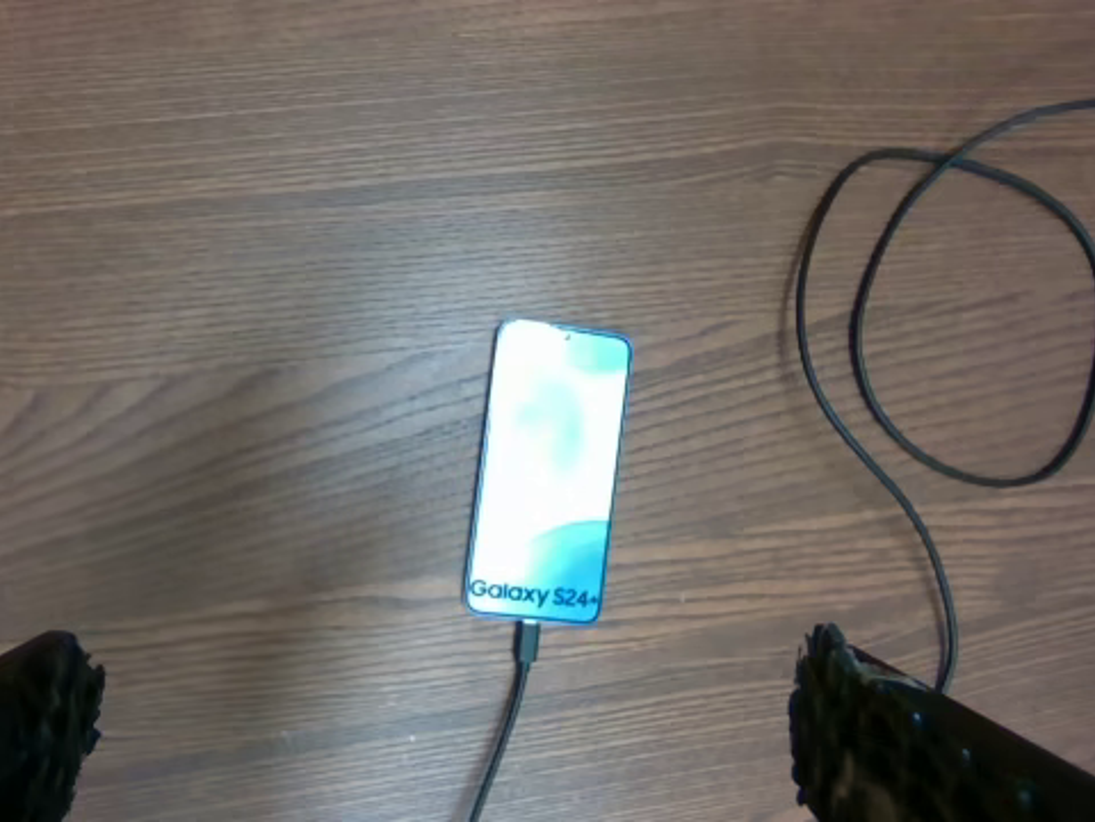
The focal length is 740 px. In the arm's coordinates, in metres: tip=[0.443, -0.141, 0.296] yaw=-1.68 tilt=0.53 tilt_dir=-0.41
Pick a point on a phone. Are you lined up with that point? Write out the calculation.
Phone: at (560, 366)
Going straight down, the gripper lands at: (354, 502)
Error right in the image ≈ 0.109 m
Error up in the image ≈ 0.073 m
Image right, in the arm's axes = (cos(yaw), sin(yaw)) = (cos(-1.68), sin(-1.68)) = (-0.109, -0.994)
Image up, in the arm's axes = (-sin(yaw), cos(yaw)) = (0.994, -0.109)
Move = error right * image right + error up * image up = 0.109 * (-0.109, -0.994) + 0.073 * (0.994, -0.109) = (0.061, -0.116) m
New position = tip + move = (0.443, -0.141) + (0.061, -0.116) = (0.504, -0.257) m
Length of the move = sqrt(0.061^2 + (-0.116)^2) = 0.131 m
Lined up (within 0.02 m)? 0.131 >= 0.02, so no
